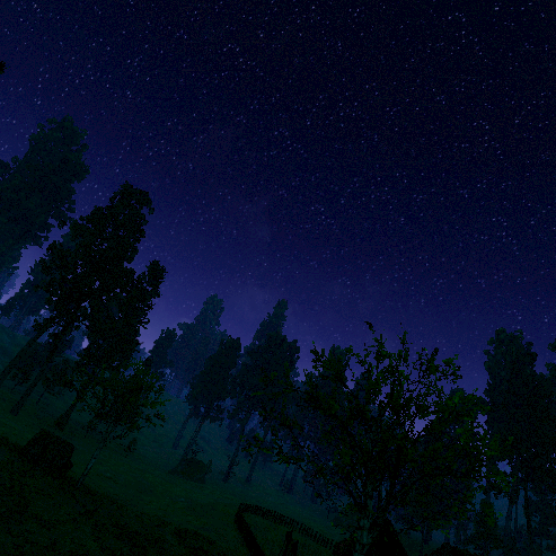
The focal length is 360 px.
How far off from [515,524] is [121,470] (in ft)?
260

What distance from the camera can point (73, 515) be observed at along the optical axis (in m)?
24.1

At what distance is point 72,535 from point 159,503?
22437 millimetres

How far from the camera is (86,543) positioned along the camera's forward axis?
21551 millimetres

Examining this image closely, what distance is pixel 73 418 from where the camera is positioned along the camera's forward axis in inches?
2882

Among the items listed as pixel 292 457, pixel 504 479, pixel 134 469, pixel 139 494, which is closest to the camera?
pixel 292 457

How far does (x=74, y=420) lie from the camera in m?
72.9

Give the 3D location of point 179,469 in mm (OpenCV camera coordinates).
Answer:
(-17970, 35825, 68346)

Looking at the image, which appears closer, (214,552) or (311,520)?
(214,552)

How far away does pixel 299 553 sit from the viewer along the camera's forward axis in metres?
45.9

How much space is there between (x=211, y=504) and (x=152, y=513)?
12.5 meters

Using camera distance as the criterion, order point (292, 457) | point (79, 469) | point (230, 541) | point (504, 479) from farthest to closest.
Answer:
1. point (79, 469)
2. point (230, 541)
3. point (504, 479)
4. point (292, 457)

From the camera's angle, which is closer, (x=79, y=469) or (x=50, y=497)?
(x=50, y=497)

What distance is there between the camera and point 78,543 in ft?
68.9

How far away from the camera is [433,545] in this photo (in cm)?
7246

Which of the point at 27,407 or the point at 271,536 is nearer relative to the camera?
the point at 271,536

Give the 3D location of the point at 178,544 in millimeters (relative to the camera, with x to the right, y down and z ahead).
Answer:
(-7332, 20050, 27482)

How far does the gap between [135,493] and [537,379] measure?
71.8 meters

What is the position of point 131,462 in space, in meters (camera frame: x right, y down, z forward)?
(-24.43, 31.27, 62.40)

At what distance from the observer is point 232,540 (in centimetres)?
3537

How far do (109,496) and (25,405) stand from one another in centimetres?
4115

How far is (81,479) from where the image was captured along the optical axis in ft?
95.2

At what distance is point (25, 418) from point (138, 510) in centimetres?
2936
